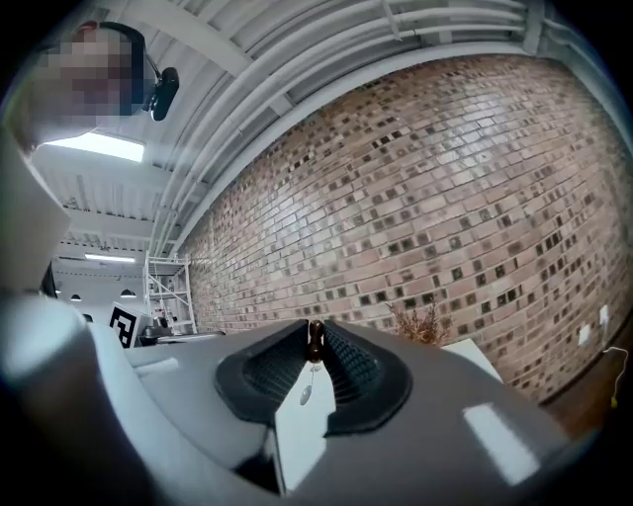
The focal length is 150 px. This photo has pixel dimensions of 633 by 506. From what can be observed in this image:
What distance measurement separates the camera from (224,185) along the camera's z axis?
1.40 meters

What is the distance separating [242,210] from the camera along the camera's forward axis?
1.16m

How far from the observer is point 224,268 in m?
1.24

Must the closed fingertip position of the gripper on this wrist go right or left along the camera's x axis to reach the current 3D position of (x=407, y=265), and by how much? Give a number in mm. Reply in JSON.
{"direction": "right", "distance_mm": 378}

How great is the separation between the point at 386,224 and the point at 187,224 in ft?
9.42

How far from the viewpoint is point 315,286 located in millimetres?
767

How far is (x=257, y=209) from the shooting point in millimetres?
1055

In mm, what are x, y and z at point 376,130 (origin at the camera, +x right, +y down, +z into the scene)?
(318, -651, 653)

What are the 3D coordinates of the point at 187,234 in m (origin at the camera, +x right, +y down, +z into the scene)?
(-2.126, -0.256, 1.970)

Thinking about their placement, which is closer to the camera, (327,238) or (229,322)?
(327,238)

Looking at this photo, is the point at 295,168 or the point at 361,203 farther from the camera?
the point at 295,168

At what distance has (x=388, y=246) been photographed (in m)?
0.60

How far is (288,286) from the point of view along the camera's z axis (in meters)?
0.85

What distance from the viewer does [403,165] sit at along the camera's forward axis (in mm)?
585

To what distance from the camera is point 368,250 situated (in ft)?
2.13

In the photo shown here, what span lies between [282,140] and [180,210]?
1794mm

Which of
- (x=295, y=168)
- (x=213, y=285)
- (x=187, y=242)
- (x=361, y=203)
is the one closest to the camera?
(x=361, y=203)

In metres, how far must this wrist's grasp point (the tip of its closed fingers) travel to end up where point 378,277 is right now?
0.58

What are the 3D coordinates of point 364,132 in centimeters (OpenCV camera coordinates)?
(26.0, -65.8, 68.7)

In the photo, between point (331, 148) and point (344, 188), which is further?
point (331, 148)

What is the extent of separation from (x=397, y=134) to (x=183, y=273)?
3.15 m

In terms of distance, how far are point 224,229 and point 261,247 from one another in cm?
62.5

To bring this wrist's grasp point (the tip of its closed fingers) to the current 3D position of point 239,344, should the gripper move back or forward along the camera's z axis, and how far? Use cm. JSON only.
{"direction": "back", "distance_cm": 4.7}

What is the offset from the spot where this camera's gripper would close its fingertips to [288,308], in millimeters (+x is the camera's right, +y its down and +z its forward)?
(-168, 294, 734)

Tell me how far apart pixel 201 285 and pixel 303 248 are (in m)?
1.57

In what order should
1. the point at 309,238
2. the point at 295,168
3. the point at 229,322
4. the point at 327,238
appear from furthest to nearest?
the point at 229,322
the point at 295,168
the point at 309,238
the point at 327,238

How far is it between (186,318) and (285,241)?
2.53 meters
